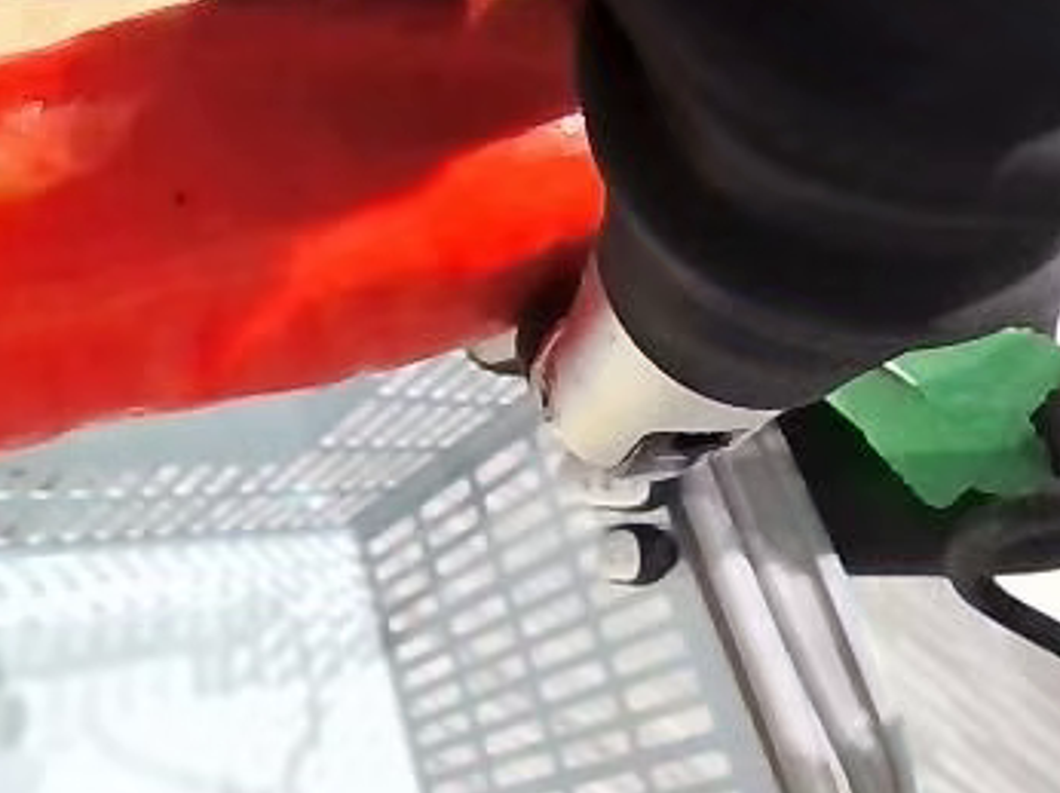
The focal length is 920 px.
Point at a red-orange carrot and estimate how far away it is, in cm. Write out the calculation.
Pixel: (16, 258)
Endpoints: (7, 57), (95, 417)
Size in pixels = √((95 - 7)² + (417 - 57)²) = 371 px
True size ≈ 4.2 cm
Depth = focal length · true size / size in pixels = 920 · 4.2 / 371 = 10.4 cm
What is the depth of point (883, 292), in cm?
7.3
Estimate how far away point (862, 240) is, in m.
0.069
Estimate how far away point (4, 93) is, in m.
0.103
